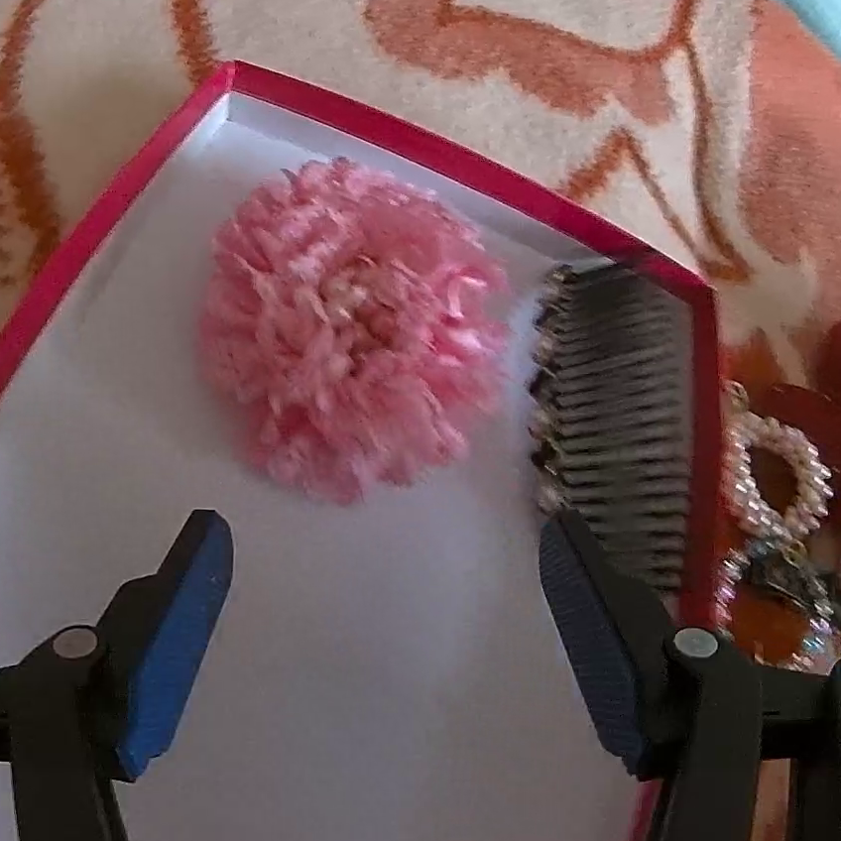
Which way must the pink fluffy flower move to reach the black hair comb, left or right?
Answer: right
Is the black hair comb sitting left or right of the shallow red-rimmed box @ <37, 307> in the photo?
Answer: right
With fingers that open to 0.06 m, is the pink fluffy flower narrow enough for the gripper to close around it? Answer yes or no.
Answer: no
